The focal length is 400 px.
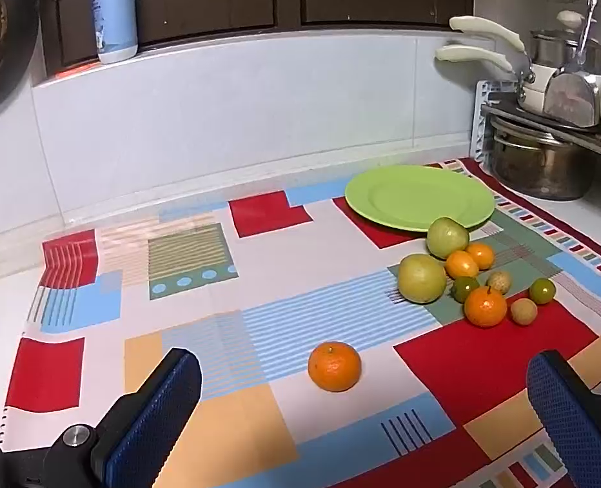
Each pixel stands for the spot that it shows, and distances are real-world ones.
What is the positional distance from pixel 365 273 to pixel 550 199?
375 millimetres

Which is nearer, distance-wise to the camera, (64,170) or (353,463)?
(353,463)

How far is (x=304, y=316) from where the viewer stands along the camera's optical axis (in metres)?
0.386

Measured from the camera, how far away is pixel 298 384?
31.4 cm

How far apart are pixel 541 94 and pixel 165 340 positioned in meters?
0.624

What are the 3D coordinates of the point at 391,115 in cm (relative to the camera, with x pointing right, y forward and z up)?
(14.9, 62.7, 21.6)

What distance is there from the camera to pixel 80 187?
1.670ft

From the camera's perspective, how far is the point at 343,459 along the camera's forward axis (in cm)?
24.9

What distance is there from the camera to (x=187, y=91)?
0.503 metres

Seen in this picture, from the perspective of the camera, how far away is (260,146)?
22.87 inches

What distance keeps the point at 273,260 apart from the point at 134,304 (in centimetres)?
17.4

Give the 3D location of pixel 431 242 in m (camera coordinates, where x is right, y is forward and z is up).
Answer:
(0.149, 0.434, 0.001)

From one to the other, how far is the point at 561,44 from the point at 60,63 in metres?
0.765

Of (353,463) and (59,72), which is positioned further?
(59,72)

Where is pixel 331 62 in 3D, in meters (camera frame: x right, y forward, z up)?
(0.039, 0.549, 0.272)

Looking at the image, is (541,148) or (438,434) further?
(541,148)

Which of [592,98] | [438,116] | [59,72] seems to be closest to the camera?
[592,98]

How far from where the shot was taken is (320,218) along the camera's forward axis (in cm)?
55.5

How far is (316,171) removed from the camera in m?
0.613

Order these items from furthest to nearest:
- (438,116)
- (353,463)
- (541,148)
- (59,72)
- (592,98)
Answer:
(438,116), (541,148), (59,72), (592,98), (353,463)

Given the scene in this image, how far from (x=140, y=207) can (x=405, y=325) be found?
39.8 cm

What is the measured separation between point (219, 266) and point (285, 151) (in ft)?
0.728

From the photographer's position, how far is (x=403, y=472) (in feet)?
0.765
